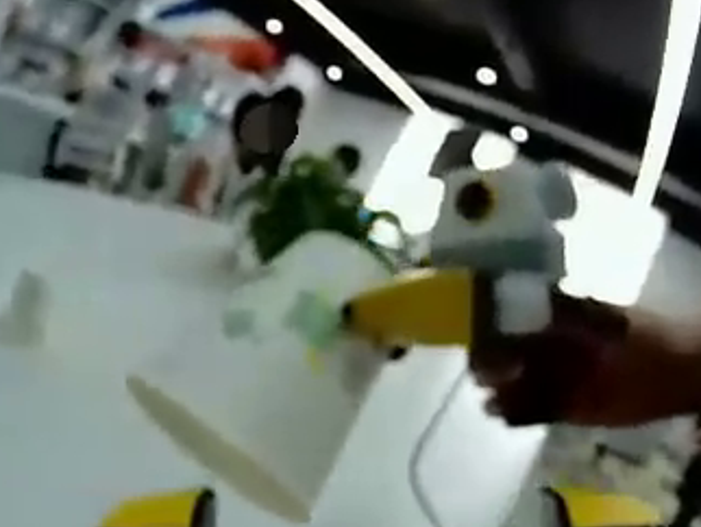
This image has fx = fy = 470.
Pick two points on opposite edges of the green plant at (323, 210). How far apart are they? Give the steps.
Real span ≈ 27.7 cm
Edge pixels: (255, 207), (392, 214)
Span in the image = √((392 - 255)² + (214 - 207)²) = 137 px
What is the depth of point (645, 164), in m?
3.659
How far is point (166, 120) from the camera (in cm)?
224.8
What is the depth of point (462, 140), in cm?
237.2
